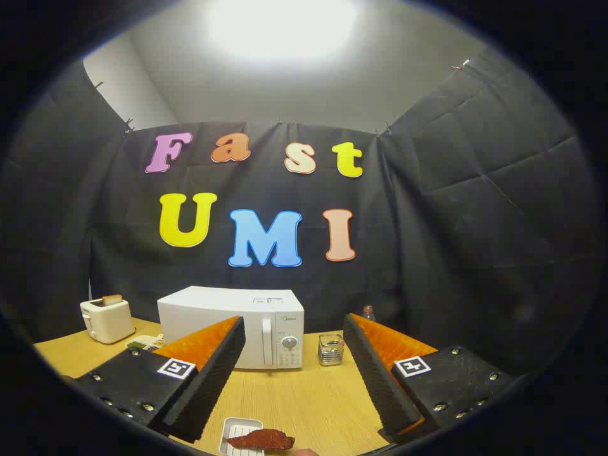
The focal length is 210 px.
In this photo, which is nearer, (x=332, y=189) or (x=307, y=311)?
(x=307, y=311)

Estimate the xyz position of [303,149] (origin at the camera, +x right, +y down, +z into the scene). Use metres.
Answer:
(-0.002, -0.519, 1.112)

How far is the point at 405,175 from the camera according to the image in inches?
36.40

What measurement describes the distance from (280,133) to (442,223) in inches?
39.87

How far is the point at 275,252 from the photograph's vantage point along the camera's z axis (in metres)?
0.945

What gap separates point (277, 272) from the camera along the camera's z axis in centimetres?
92.8

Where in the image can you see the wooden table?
[303,399]

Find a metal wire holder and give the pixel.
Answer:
(331, 349)

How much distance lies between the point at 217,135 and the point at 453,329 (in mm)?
1582

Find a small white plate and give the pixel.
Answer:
(240, 430)

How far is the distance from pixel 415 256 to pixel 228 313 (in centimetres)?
75.5

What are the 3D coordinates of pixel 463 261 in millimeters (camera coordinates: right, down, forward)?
(563, 128, 563)

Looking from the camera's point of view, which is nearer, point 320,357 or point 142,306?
point 320,357

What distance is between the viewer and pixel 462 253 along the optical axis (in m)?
0.572

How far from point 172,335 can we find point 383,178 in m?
1.225

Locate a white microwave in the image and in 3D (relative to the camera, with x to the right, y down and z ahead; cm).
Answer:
(252, 332), at (-12.9, 30.0, 45.0)

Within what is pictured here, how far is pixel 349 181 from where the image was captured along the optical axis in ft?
3.638

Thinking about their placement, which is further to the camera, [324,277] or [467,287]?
[324,277]

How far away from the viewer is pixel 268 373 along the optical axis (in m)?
0.427

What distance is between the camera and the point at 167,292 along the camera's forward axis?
78.8 centimetres

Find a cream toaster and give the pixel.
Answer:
[107, 320]

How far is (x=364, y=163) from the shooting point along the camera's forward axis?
3.749ft
